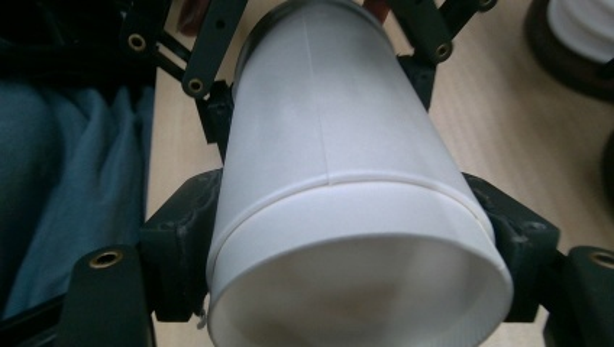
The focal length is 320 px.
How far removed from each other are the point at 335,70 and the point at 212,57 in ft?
0.18

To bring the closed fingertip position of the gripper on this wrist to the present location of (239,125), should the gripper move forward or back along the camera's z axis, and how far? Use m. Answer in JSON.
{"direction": "back", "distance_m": 0.030}

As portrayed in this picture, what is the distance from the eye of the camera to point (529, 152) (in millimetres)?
173

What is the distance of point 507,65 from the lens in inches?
7.62

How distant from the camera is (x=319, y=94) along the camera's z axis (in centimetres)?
7.1

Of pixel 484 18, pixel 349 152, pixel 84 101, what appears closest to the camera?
pixel 349 152

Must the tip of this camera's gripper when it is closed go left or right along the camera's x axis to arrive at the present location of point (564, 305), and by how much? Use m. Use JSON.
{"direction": "right", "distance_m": 0.040}

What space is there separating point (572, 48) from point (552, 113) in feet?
0.12

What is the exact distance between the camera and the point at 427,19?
114 millimetres

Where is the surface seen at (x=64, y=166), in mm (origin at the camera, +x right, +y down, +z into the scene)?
(-168, -4, 217)

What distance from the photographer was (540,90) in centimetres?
18.4

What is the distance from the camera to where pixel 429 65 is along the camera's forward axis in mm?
127

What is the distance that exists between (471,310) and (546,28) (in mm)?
194

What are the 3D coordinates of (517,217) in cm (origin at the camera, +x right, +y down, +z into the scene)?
(4.6, 1.0, 6.8)

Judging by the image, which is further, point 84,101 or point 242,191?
point 84,101

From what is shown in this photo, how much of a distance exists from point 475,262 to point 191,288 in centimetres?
5.8

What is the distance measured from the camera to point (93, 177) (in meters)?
0.20

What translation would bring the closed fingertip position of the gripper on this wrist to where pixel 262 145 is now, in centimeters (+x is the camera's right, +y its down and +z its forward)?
(-1.8, -1.3, -4.4)

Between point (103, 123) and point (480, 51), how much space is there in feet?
0.86

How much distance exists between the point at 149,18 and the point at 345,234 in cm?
10.0

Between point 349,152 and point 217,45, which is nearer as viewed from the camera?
point 349,152

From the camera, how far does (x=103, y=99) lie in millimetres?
247

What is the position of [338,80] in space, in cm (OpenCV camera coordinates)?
(0.8, -2.2, 7.5)

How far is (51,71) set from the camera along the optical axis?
228mm

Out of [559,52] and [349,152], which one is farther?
[559,52]

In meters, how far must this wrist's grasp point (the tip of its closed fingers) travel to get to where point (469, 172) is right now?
0.10

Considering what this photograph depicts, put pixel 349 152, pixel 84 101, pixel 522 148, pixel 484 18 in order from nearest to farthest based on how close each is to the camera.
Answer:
1. pixel 349 152
2. pixel 522 148
3. pixel 484 18
4. pixel 84 101
